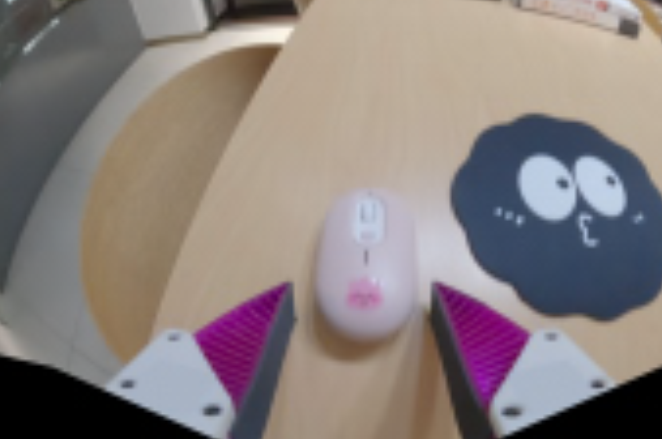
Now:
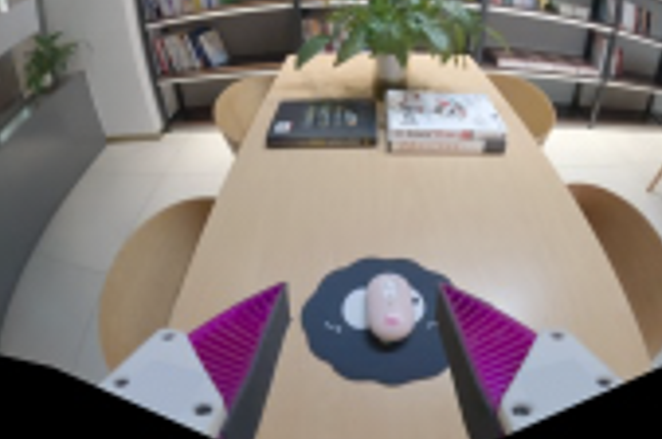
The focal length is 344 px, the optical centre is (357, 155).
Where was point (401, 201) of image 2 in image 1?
[552, 58]
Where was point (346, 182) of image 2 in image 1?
[476, 27]
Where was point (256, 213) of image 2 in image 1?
[352, 51]
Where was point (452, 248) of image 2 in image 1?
[627, 122]
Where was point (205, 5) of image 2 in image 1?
out of view
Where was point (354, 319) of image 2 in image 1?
[538, 205]
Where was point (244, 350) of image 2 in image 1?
on the gripper
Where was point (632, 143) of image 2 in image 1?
out of view
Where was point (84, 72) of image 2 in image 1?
out of view
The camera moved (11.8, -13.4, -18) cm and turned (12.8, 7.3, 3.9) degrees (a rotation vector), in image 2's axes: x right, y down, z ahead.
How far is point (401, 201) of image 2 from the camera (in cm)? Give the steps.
Same point in image 1: (552, 58)
Lens distortion: too large to triangulate
Depth by eye ≈ 61.4 cm
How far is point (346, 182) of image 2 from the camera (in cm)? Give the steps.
Same point in image 1: (476, 27)
Lens distortion: too large to triangulate
Depth by eye ≈ 65.8 cm
